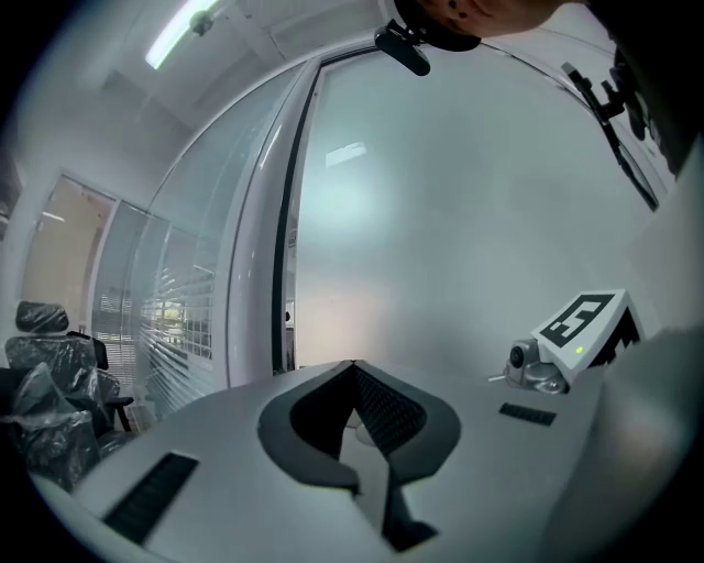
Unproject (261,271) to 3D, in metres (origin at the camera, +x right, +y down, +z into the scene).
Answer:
(-0.106, -0.012, 0.179)

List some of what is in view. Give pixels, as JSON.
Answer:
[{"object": "door pane", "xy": [440, 220]}]

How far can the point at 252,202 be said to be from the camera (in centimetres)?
19.3

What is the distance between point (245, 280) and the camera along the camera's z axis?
0.167m

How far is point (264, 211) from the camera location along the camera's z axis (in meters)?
0.192

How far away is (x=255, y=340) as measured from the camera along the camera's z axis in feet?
0.527

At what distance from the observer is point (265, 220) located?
0.628 feet

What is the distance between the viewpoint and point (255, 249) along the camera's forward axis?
0.177 meters

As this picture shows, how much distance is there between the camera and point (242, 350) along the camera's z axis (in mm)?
155

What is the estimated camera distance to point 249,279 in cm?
16.8
